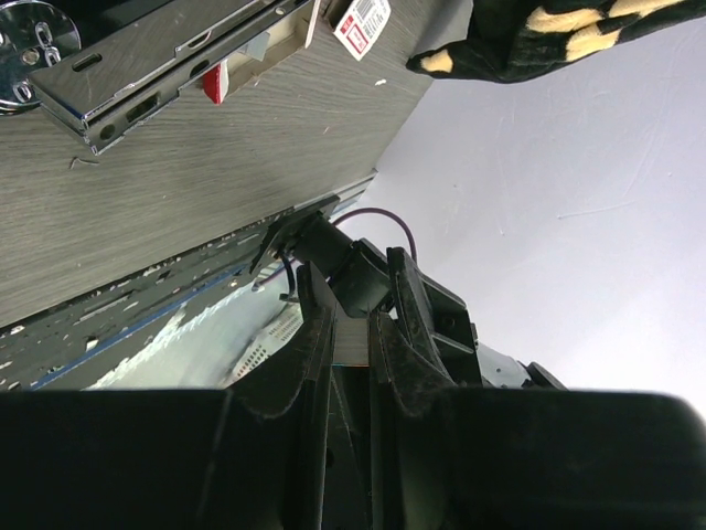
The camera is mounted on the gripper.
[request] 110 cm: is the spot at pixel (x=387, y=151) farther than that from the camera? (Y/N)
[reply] N
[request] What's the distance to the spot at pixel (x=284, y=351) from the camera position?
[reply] 10.1 cm
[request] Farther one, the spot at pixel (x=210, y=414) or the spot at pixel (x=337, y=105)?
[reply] The spot at pixel (x=337, y=105)
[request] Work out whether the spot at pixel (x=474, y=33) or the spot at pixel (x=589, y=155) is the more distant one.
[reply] The spot at pixel (x=589, y=155)
